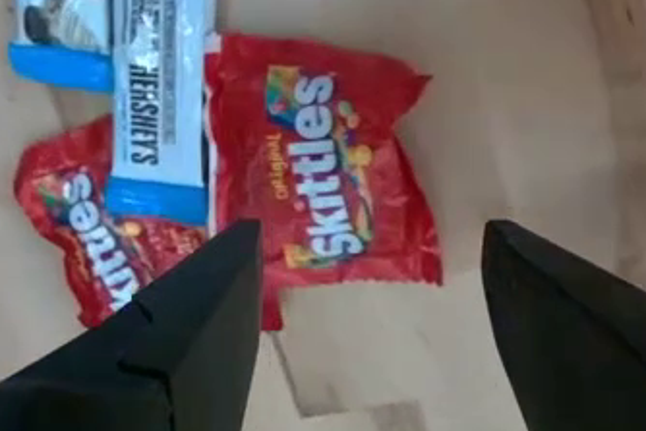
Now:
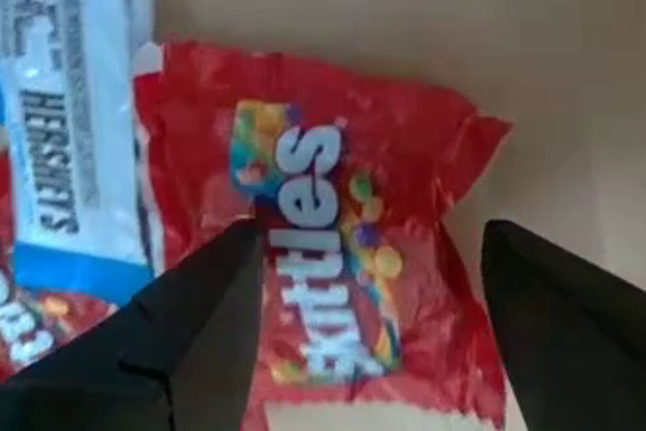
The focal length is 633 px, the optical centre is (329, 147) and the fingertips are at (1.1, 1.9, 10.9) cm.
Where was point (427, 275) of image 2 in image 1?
[388, 165]
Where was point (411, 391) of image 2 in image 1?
[381, 267]
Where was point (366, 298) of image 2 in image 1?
[350, 184]
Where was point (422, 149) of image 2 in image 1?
[381, 88]
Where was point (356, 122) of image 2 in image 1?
[341, 74]
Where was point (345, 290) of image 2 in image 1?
[337, 180]
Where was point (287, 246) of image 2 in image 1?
[299, 154]
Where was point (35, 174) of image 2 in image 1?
[132, 123]
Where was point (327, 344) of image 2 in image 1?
[326, 224]
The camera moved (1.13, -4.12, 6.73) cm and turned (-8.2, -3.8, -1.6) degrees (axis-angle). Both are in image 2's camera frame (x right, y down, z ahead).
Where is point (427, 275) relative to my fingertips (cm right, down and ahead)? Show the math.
In image 1: (388, 165)
Lens distortion: small
With the camera's turn undone = (388, 165) rotated by (8.2, 3.8, 1.6) degrees = (432, 76)
Disparity in y = 76 - 275 = -199 px
Pixels from centre = 76 - 147 = -71 px
Depth = (focal length × move down - pixels from centre × move ahead) / disparity = (633 × (-4.12) - (-71) × 6.73) / (-199) = (-2607.96 - (-477.83)) / (-199) = -2130.13 / (-199) = 10.7 cm
Right of the camera = (x - centre x) × depth / focal length = (427 - 329) × 10.7 / 633 = 1.7 cm
Down from the camera = (y - centre y) × depth / focal length = (275 - 147) × 10.7 / 633 = 2.2 cm
Offset = (right, down, depth) - fingertips = (1.7, 2.2, 10.7) - (1.1, 1.9, 10.9) = (0.6, 0.3, -0.2) cm
Between the fingers? yes
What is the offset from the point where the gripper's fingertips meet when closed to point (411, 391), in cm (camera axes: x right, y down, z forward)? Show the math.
In image 1: (381, 267)
Lens distortion: small
With the camera's turn undone = (381, 267) rotated by (8.2, 3.8, 1.6) degrees = (420, 178)
Disparity in y = 178 - 391 = -213 px
Pixels from centre = 178 - 147 = 31 px
Depth = (focal length × move down - pixels from centre × move ahead) / disparity = (633 × (-4.12) - 31 × 6.73) / (-213) = (-2607.96 - 208.63) / (-213) = -2816.59 / (-213) = 13.2 cm
Right of the camera = (x - centre x) × depth / focal length = (411 - 329) × 13.2 / 633 = 1.7 cm
Down from the camera = (y - centre y) × depth / focal length = (391 - 147) × 13.2 / 633 = 5.1 cm
Offset = (right, down, depth) - fingertips = (1.7, 5.1, 13.2) - (1.1, 1.9, 10.9) = (0.6, 3.2, 2.3) cm
Between the fingers? no
